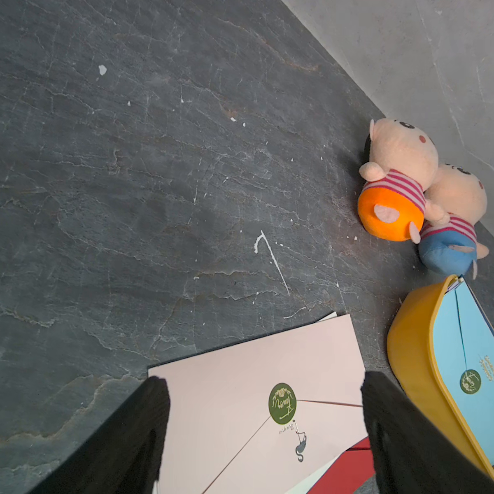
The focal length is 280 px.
Prompt: Should the camera pan right to bring the mustard storage box at x=410, y=336 to the centre of the shot?
A. no
B. yes
Response: B. yes

Prompt: If every pixel's x were replaced by width minus x, which side would the mustard storage box at x=410, y=336 land on, right or left?
A. right
B. left
Response: B. left

